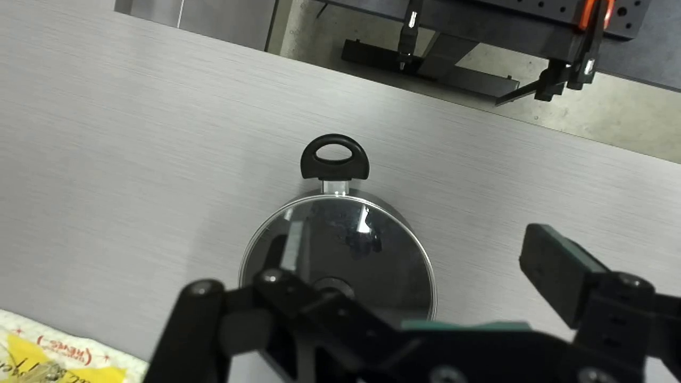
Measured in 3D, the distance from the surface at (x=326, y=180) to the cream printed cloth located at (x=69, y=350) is 581 mm.
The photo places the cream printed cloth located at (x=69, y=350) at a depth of 680 mm.
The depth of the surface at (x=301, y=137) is 570 mm.
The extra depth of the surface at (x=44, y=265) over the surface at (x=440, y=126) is 116 mm.
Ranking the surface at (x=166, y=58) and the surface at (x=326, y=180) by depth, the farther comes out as the surface at (x=166, y=58).
